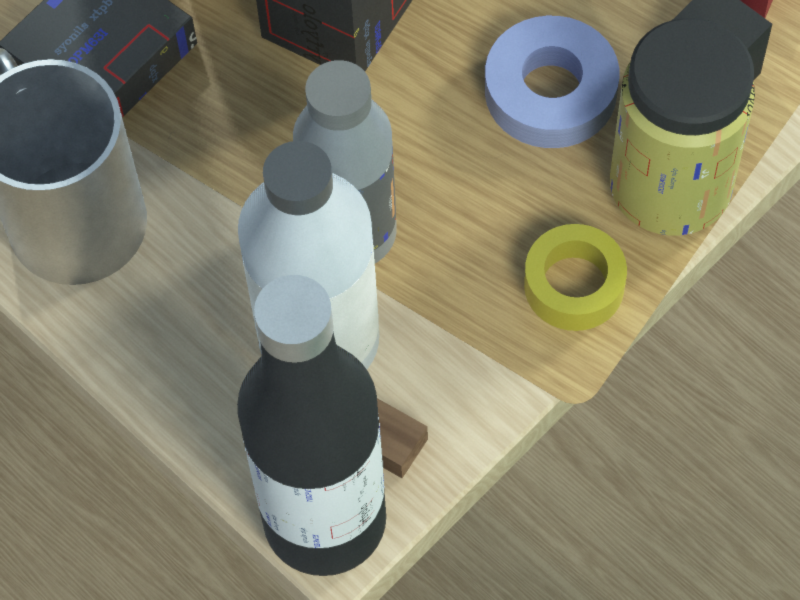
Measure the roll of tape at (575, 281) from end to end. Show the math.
Real size ≈ 5.4 cm
Endpoints: (575, 224), (575, 330)
Size in the image = 330 - 224 = 106 px
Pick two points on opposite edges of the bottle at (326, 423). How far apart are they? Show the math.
Real size ≈ 5.9 cm
Endpoints: (241, 431), (378, 419)
Size in the image = √((378 - 241)² + (431 - 419)²) = 138 px
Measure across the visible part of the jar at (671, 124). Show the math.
Real size ≈ 6.2 cm
Endpoints: (618, 117), (745, 135)
Size in the image = √((745 - 618)² + (135 - 117)²) = 128 px
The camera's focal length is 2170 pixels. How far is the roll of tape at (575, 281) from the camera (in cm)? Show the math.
Distance = focal length · real size / size in the image = 2170 · 5.4 / 106 = 110.5 cm
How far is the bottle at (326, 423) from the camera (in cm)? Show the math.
Distance = focal length · real size / size in the image = 2170 · 5.9 / 138 = 92.8 cm
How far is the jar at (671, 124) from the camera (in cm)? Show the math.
Distance = focal length · real size / size in the image = 2170 · 6.2 / 128 = 105.1 cm
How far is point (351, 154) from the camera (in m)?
1.01
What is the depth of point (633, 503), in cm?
203.1
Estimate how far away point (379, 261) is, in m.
1.11
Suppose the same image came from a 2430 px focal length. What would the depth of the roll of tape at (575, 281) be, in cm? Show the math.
Distance = focal length · real size / size in the image = 2430 · 5.4 / 106 = 123.8 cm
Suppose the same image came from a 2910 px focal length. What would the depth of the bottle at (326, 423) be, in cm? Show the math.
Distance = focal length · real size / size in the image = 2910 · 5.9 / 138 = 124.4 cm
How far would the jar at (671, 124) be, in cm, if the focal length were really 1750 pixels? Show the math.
Distance = focal length · real size / size in the image = 1750 · 6.2 / 128 = 84.8 cm
